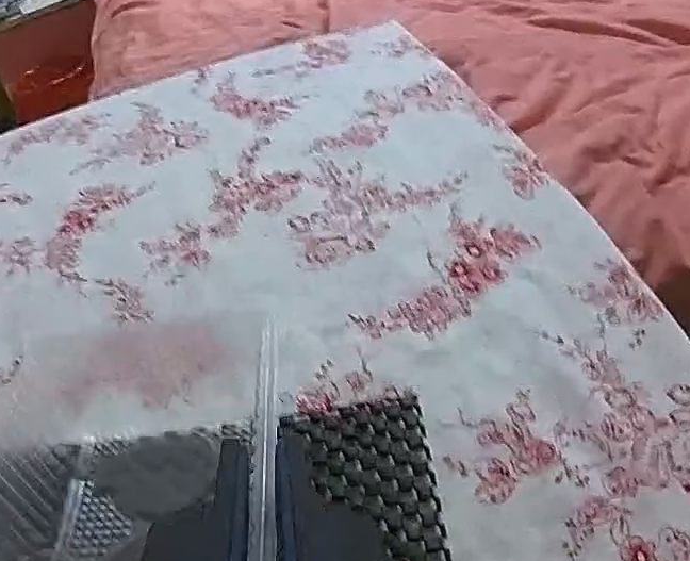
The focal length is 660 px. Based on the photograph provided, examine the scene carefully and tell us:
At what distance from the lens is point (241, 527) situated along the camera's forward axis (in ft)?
0.298

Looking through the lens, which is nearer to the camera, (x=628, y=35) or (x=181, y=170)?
(x=181, y=170)

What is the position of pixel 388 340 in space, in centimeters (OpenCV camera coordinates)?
(1.3, 1.8, 20.2)

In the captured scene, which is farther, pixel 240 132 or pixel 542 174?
pixel 240 132

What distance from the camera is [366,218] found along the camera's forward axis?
248mm

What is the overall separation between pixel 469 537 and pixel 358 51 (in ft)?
0.935

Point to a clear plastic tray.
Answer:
[96,454]

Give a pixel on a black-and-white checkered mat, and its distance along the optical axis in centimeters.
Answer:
(373, 465), 16.8 centimeters

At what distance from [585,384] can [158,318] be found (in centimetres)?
14.3

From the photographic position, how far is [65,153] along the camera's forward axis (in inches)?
12.96

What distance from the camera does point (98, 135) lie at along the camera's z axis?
339 mm

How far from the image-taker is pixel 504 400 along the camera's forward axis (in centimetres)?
18.0

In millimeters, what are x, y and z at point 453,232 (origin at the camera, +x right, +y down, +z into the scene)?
(39, -17, 234)

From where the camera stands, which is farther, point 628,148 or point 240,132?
point 628,148

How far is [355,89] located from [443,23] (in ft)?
2.550

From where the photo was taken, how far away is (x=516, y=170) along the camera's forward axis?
0.844 ft

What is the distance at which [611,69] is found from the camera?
2.736 feet

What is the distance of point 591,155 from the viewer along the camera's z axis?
0.660 metres

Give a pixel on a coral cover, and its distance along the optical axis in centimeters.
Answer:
(586,50), 89.0 centimeters
